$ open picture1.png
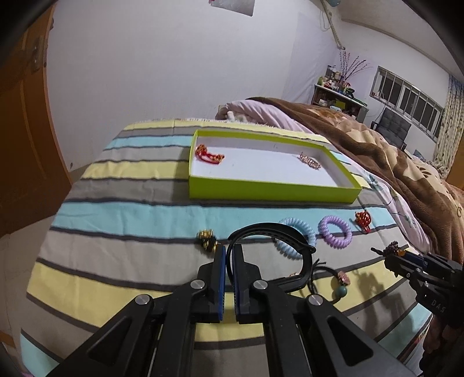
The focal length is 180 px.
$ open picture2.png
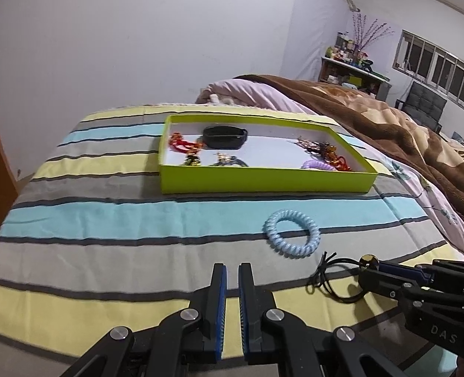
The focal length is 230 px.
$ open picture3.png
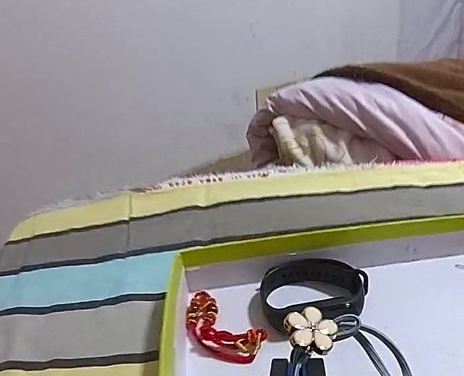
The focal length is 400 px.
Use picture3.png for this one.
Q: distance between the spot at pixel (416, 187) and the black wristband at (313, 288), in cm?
17.0

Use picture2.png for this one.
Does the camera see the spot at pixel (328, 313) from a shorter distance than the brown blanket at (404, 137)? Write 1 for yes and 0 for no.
1

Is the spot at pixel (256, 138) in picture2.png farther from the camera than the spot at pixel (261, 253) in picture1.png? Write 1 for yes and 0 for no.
1

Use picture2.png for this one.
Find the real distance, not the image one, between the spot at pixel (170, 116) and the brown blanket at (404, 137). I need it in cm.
76.4

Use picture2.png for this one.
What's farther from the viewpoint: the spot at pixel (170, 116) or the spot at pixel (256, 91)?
spot at pixel (256, 91)

